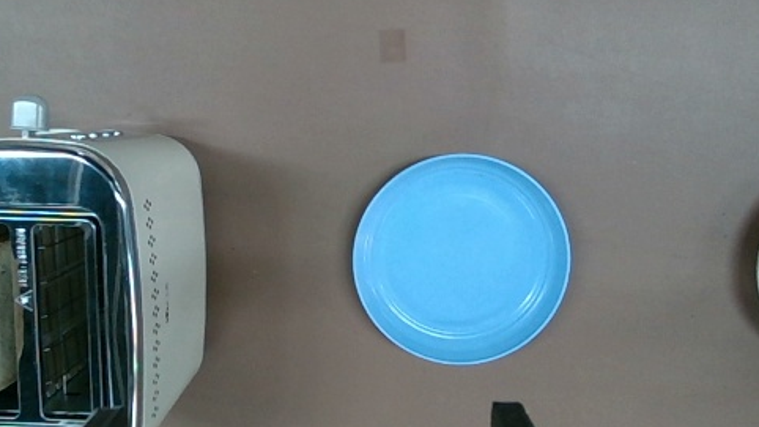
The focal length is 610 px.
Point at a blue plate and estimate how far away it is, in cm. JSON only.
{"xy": [462, 259], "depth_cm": 57.8}
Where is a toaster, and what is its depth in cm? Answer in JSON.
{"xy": [98, 211], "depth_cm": 40.3}
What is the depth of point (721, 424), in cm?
59.4
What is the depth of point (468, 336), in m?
0.581
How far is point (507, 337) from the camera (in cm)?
57.5
